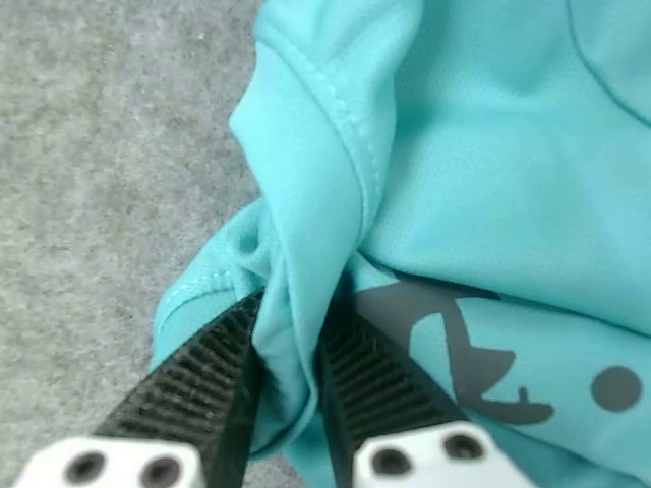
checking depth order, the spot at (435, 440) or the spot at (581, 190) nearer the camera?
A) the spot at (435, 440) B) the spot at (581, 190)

A

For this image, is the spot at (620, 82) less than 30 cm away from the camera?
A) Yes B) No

A

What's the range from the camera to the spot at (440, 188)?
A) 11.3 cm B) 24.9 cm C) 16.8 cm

A

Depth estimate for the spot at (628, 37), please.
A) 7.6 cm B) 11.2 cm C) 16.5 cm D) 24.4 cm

B

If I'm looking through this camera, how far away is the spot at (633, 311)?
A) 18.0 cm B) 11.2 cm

B

